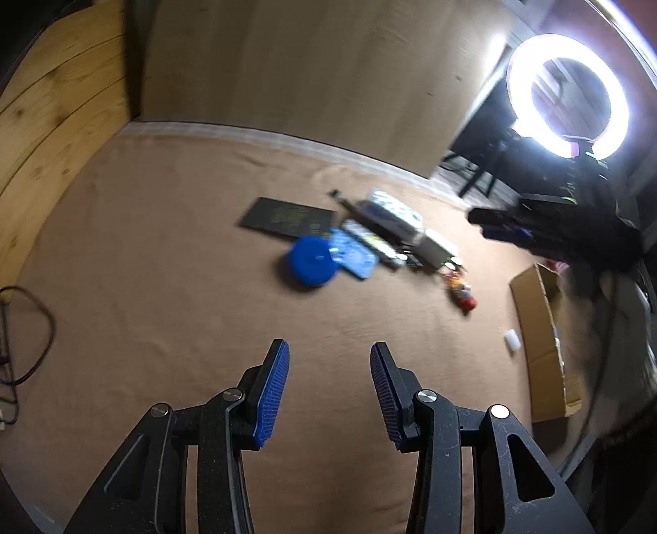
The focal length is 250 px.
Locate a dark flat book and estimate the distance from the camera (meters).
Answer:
[288, 218], 0.265 meters

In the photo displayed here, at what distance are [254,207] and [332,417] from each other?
8.83 inches

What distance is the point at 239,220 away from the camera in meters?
0.250

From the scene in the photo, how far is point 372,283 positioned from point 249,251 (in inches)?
5.15

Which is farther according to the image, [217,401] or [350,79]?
[350,79]

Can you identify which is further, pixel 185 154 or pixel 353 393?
pixel 185 154

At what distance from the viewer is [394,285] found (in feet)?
0.900

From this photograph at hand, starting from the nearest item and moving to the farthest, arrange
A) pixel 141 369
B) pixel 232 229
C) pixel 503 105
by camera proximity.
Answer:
pixel 141 369 → pixel 232 229 → pixel 503 105

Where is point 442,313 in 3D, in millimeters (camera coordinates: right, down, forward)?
(135, 40, 279)

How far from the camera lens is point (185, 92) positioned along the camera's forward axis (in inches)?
10.67

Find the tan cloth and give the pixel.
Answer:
[173,288]

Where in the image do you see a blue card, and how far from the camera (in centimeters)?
[353, 255], 26.9 centimeters

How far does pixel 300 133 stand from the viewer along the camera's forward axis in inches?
14.21

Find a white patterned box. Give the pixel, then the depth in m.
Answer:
(394, 210), 0.282 m

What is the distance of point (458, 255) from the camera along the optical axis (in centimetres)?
34.2

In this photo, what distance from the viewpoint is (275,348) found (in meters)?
0.109

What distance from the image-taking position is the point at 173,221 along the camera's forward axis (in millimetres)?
224

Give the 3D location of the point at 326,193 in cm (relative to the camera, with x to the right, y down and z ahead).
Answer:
(-0.4, -11.1, 31.2)

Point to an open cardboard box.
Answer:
(546, 341)

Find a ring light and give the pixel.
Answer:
(569, 95)

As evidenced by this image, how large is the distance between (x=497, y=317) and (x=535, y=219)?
0.222m

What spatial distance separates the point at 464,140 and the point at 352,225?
1.343 ft

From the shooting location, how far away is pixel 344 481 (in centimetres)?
16.0
